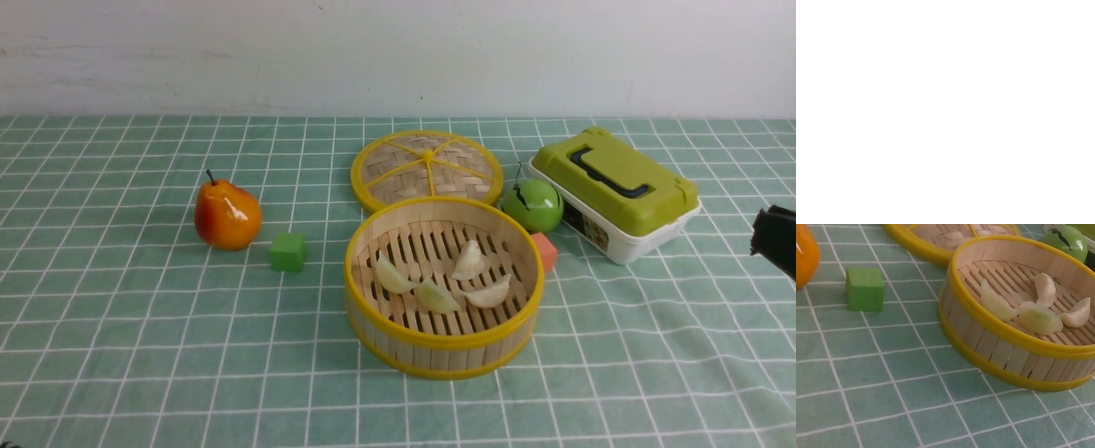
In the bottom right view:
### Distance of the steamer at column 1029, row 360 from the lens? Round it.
45cm from the camera.

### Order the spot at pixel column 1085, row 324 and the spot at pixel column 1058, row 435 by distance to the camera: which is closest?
The nearer one is the spot at pixel column 1058, row 435.

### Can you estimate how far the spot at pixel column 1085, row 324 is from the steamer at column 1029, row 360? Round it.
It comes to 13cm.

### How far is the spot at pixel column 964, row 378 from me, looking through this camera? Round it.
Looks like 47cm.

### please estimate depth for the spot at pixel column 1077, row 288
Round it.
It's 57cm away.

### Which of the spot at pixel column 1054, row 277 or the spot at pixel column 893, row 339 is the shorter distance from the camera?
It looks like the spot at pixel column 893, row 339 is nearer.

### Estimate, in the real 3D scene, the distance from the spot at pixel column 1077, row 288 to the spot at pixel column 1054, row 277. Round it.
Straight line: 4cm.

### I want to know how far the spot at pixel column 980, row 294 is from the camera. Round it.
Maybe 55cm.

